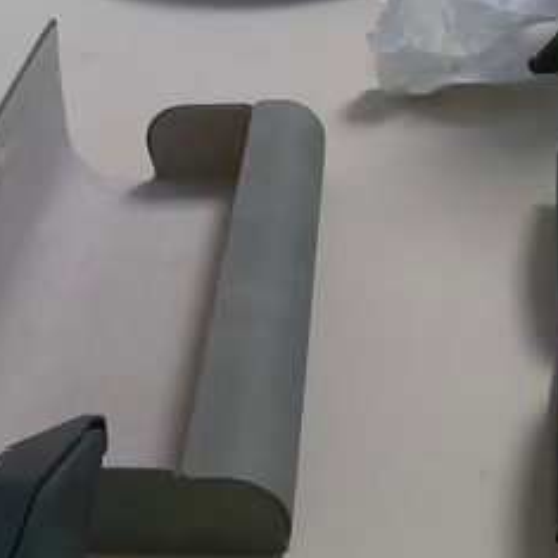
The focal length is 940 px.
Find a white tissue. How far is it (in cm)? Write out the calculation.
Pixel: (440, 34)
Opposite edges: (382, 5), (528, 57)
Size in pixels = sqrt((528 - 382)^2 + (57 - 5)^2) = 155 px
Actual size ≈ 5.6 cm
Distance from the camera = focal length * actual size / size in pixels = 940 * 5.6 / 155 = 34.0 cm
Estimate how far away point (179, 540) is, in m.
0.207
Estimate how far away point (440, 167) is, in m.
0.314
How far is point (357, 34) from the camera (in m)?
0.386
